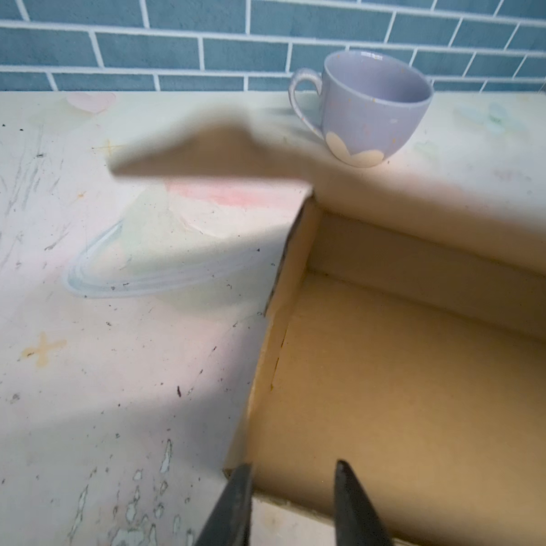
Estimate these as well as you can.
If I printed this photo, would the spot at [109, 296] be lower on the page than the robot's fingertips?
No.

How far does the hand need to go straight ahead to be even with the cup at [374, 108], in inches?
10.7 in.

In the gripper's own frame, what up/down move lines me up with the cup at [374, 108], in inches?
4.0 in up.

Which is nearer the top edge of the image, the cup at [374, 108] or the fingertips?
The cup at [374, 108].

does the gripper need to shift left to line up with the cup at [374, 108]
No.

